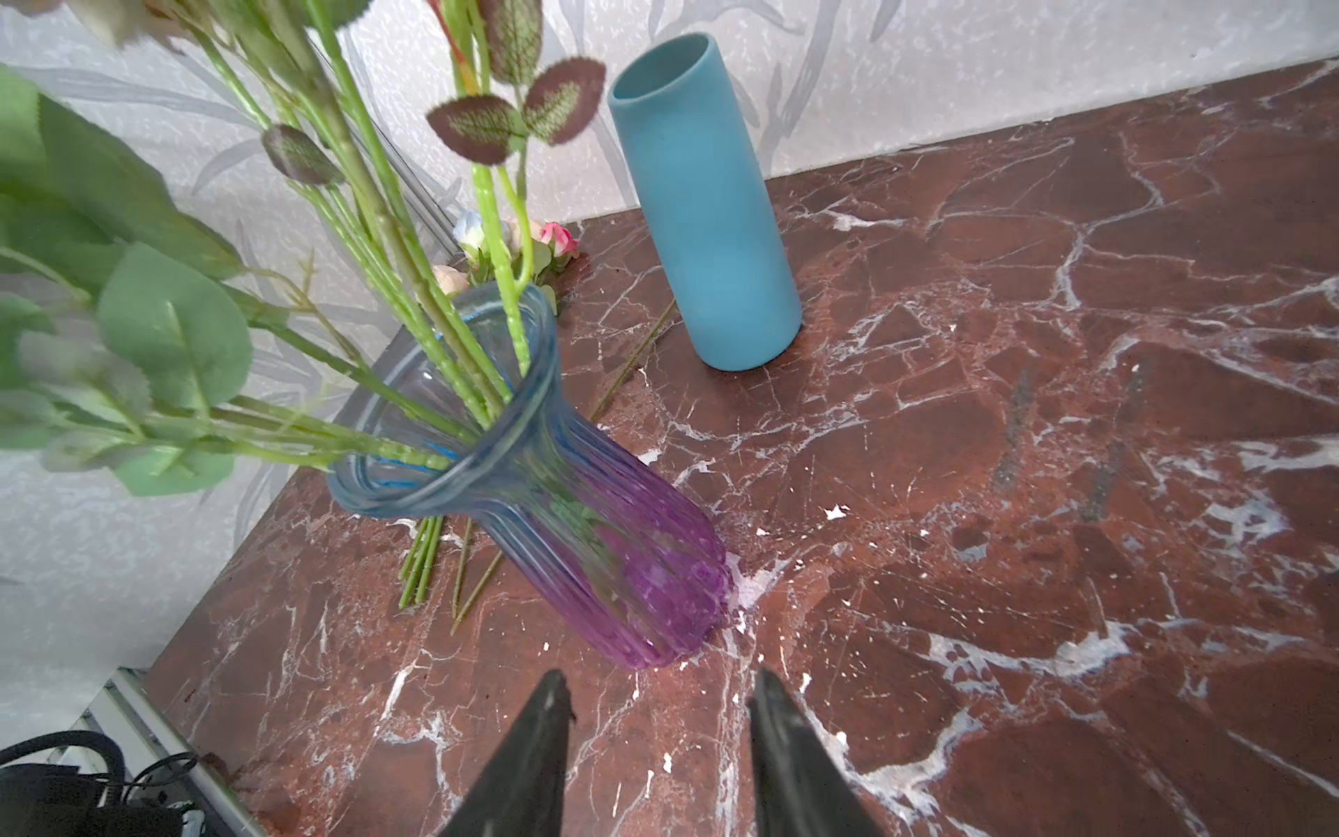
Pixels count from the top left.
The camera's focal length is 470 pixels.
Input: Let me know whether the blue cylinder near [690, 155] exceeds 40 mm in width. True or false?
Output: True
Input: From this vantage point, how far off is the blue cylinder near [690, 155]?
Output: Close to 28 cm.
